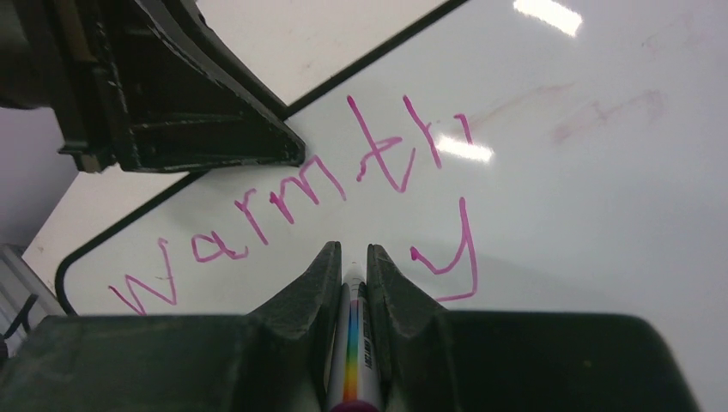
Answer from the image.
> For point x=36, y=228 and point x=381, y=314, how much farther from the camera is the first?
Depth-wise, point x=36, y=228 exceeds point x=381, y=314 by 0.491 metres.
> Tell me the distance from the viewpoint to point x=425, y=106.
In this image, the depth of point x=425, y=106 is roughly 0.187 metres.
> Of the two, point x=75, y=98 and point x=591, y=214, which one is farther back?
Of point x=75, y=98 and point x=591, y=214, the more distant from the viewpoint is point x=591, y=214.
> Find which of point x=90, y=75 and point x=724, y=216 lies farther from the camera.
Of point x=90, y=75 and point x=724, y=216, the one with the larger depth is point x=724, y=216.
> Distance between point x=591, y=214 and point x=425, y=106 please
Between point x=591, y=214 and point x=425, y=106, the distance is 0.099 metres.
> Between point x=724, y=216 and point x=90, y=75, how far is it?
The segment joining point x=90, y=75 and point x=724, y=216 has a length of 0.294 metres.
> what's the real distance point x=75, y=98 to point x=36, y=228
The estimated distance from point x=36, y=228 to point x=75, y=98 is 0.580 metres.
